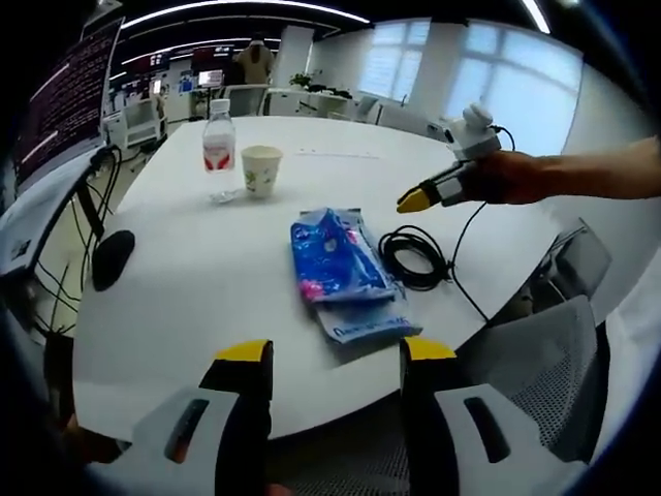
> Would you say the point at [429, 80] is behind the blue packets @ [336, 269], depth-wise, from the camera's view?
Yep.
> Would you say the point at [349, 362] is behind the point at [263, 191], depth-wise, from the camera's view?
Nope.
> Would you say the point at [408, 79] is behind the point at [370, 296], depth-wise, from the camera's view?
Yep.
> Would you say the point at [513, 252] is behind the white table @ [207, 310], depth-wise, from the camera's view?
Yep.
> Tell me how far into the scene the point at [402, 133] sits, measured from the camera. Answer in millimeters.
The distance from the camera to the point at [402, 133] is 1199 mm.
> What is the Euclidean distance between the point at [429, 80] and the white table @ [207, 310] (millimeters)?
From the point at [429, 80] to the white table @ [207, 310] it is 3599 mm.
